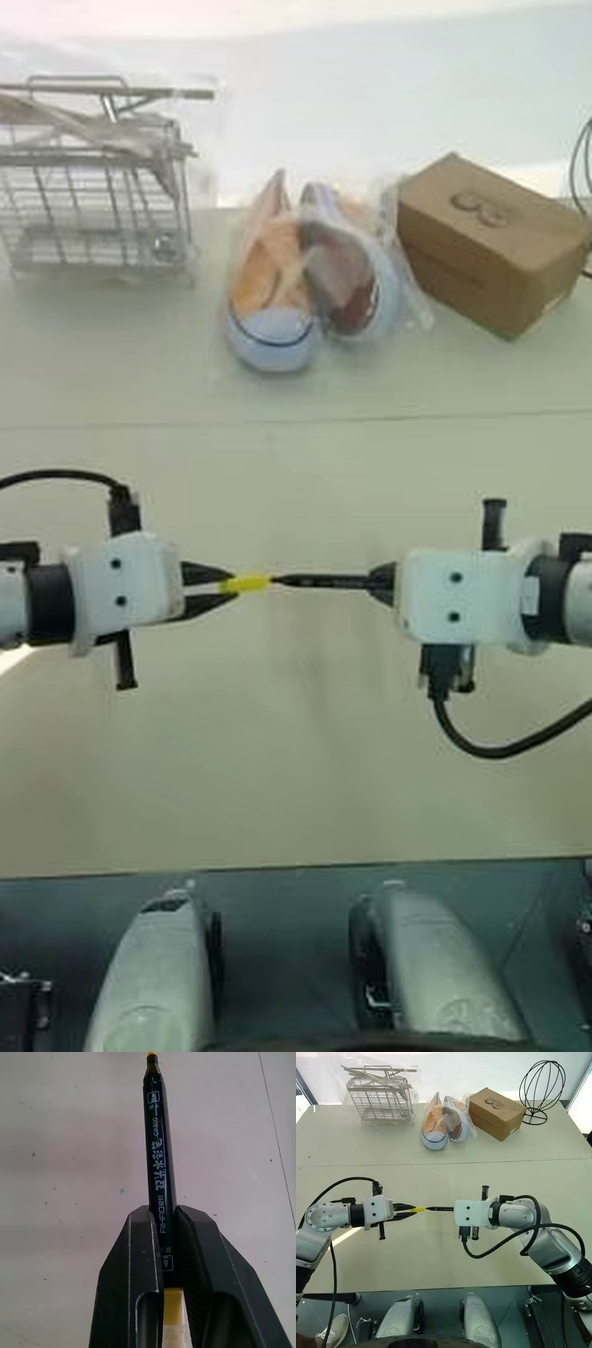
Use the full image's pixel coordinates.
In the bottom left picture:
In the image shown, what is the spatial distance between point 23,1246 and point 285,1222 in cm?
25.9

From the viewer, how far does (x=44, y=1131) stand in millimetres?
149

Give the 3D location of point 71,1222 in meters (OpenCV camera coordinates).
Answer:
(-0.044, 0.013, 0.148)

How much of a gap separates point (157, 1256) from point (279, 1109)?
1.047 ft

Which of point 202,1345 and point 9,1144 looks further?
point 9,1144

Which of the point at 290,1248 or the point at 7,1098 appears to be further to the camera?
the point at 290,1248

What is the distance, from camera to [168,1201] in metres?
0.094

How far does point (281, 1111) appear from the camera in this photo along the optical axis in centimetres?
32.3

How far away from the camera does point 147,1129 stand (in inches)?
4.04

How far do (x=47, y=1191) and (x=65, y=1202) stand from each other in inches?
0.48

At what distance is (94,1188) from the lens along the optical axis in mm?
160

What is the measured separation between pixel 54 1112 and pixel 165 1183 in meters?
0.098

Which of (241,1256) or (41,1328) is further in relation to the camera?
(41,1328)

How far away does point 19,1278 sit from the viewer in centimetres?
12.6

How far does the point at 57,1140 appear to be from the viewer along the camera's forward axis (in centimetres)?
15.3

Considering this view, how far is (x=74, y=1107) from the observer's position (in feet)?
0.530

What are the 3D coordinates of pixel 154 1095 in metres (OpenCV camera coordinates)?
(0.003, -0.041, 0.105)
